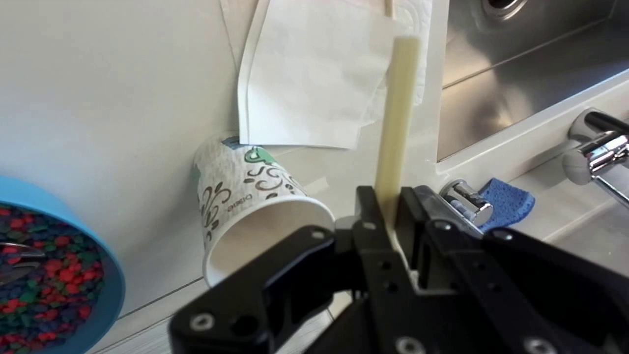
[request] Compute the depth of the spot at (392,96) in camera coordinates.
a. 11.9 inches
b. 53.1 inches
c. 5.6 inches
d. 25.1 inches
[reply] c
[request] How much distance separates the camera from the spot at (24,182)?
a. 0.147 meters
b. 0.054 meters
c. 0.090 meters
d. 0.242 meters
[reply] d
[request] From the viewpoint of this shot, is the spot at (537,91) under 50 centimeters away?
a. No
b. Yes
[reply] a
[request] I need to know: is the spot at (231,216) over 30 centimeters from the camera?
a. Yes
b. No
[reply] b
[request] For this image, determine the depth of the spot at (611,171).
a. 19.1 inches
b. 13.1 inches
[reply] a
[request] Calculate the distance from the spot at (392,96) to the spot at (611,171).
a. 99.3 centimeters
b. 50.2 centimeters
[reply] b
